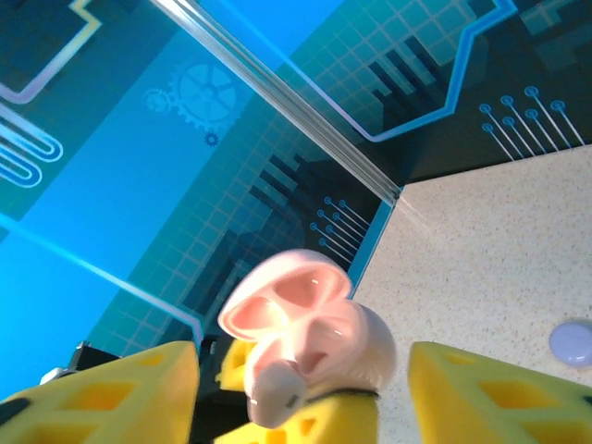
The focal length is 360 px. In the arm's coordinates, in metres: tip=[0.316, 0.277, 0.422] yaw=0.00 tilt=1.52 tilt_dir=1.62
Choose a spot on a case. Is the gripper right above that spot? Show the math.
Case: at (348, 346)
Where the gripper would land: (336, 380)
Error right in the picture ~ 0.007 m
Error up in the picture ~ 0.006 m
Picture right, in the arm's axes = (cos(yaw), sin(yaw)) = (cos(0.00), sin(0.00)) = (1.000, 0.000)
Picture up, in the arm's axes = (-sin(yaw), cos(yaw)) = (0.000, 1.000)
Move = error right * picture right + error up * picture up = 0.007 * (1.000, 0.000) + 0.006 * (0.000, 1.000) = (0.007, 0.006) m
Target = tip + move = (0.316, 0.277) + (0.007, 0.006) = (0.323, 0.283) m
Length of the move = sqrt(0.007**2 + 0.006**2) = 0.009 m
Lined up (within 0.02 m)? 0.009 < 0.02, so yes
